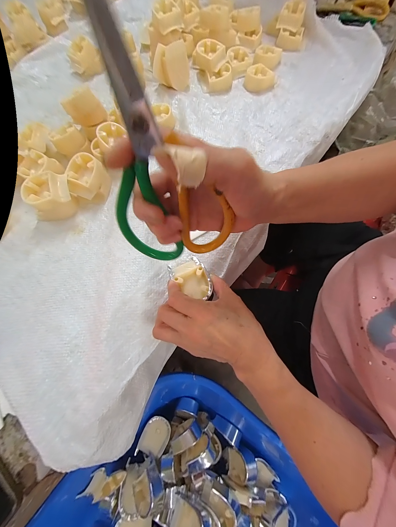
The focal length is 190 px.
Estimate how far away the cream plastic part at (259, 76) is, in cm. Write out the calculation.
Edges: (244, 79), (275, 78)
True size ≈ 6.3 cm
Apparent size = sqrt((275 - 244)^2 + (79 - 78)^2) = 31 px
Distance from the camera = focal length * true size / apparent size = 190 * 6.3 / 31 = 38.6 cm
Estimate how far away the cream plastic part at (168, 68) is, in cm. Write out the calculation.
Edges: (180, 39), (180, 91)
True size ≈ 9.8 cm
Apparent size = 91 - 39 = 52 px
Distance from the camera = focal length * true size / apparent size = 190 * 9.8 / 52 = 35.8 cm
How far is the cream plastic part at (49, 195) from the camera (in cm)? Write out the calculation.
Edges: (21, 198), (74, 198)
True size ≈ 7.9 cm
Apparent size = 74 - 21 = 53 px
Distance from the camera = focal length * true size / apparent size = 190 * 7.9 / 53 = 28.3 cm
